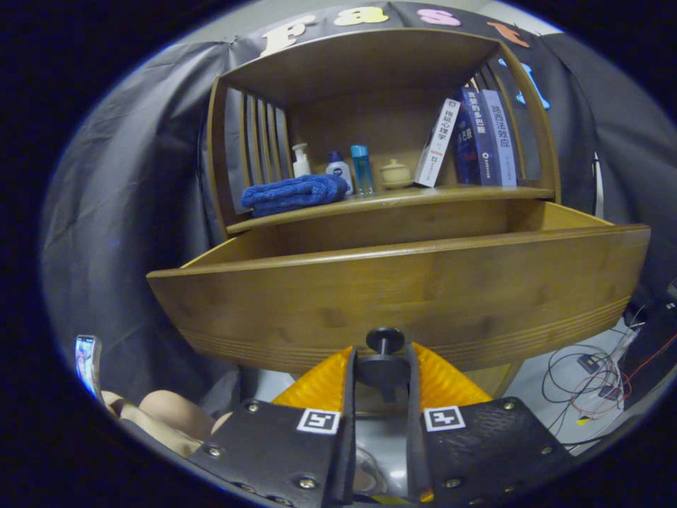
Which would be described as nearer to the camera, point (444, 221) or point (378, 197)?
point (378, 197)

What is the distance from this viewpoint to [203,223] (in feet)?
2.358

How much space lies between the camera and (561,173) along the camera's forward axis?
0.464 m

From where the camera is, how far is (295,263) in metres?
0.149

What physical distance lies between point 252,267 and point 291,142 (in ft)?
2.010

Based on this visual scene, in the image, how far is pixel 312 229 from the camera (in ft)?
1.508

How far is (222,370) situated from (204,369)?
0.075 m

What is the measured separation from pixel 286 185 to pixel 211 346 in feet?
1.004

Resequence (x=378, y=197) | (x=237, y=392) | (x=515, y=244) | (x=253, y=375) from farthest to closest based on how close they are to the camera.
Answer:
(x=253, y=375)
(x=237, y=392)
(x=378, y=197)
(x=515, y=244)

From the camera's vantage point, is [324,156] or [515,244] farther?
[324,156]

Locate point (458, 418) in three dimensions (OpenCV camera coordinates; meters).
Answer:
(0.038, 0.067, 0.052)

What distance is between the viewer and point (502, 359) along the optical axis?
0.139 meters

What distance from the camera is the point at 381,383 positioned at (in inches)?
4.58

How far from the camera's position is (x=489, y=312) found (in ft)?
0.426

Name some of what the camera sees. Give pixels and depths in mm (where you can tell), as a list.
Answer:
- wooden drawer (420,289): 135 mm
- black knob (384,341): 142 mm
- small lidded jar (396,173): 483 mm
- countertop (463,192): 272 mm
- folded blue towel (294,192): 371 mm
- phone (87,361)

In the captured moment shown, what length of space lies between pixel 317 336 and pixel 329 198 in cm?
27.3

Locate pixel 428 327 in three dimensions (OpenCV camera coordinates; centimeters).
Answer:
(6.0, 5.9, 14.3)

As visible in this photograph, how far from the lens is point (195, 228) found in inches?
27.66
